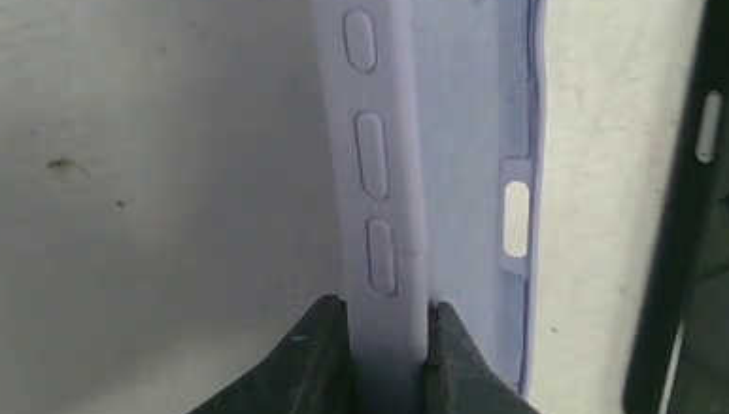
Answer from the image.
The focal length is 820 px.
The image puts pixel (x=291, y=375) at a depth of 4.1 inches.
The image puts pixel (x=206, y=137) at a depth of 6.1 inches.
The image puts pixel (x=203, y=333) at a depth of 6.5 inches.
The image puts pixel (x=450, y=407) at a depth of 3.6 inches.
